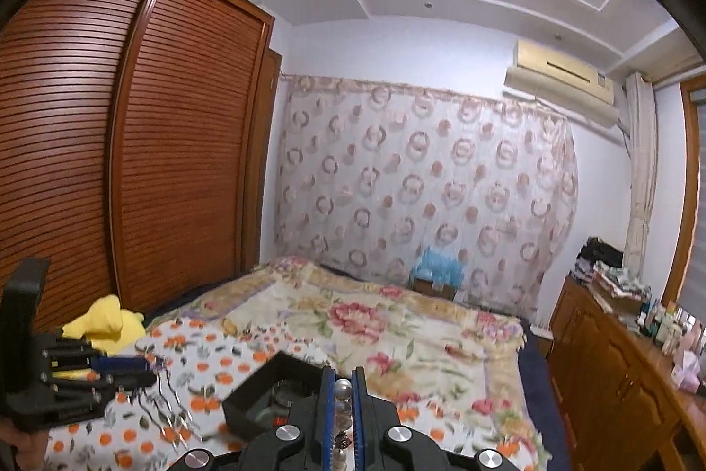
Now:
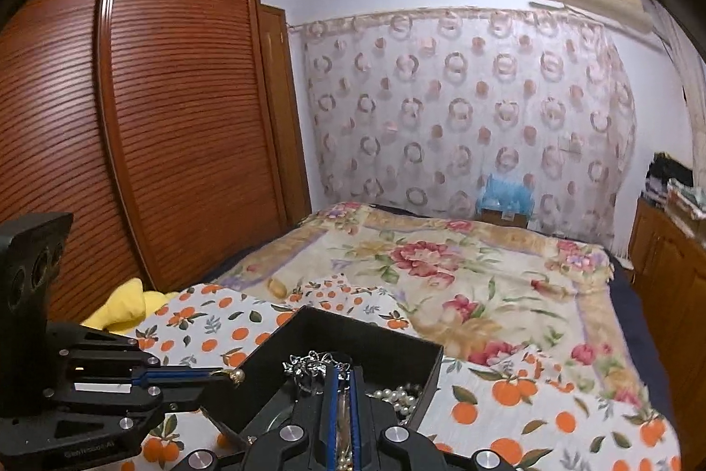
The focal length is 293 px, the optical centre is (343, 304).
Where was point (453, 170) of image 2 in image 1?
[395, 238]
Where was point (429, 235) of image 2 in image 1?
[363, 298]
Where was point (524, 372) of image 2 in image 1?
[426, 415]
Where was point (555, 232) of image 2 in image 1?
[480, 303]
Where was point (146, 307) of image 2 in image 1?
[123, 323]
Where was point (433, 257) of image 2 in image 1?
[364, 318]
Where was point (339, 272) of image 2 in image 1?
[282, 321]
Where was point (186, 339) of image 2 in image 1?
[183, 360]
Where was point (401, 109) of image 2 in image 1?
[359, 175]
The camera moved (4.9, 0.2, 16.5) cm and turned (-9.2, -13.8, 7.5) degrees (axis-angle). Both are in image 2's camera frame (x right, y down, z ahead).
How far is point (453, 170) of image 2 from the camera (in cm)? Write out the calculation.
Same point in image 1: (395, 238)
Lens distortion: too large to triangulate
Estimated depth ~ 167.9 cm
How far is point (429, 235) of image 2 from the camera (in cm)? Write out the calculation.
Same point in image 1: (363, 298)
Lens distortion: small
With the camera's turn undone = (363, 298) rotated by (9.2, 13.8, -7.5) degrees = (433, 241)
Parallax in y = 241 - 235 = 6 px, too small to triangulate
Estimated depth ~ 114.9 cm
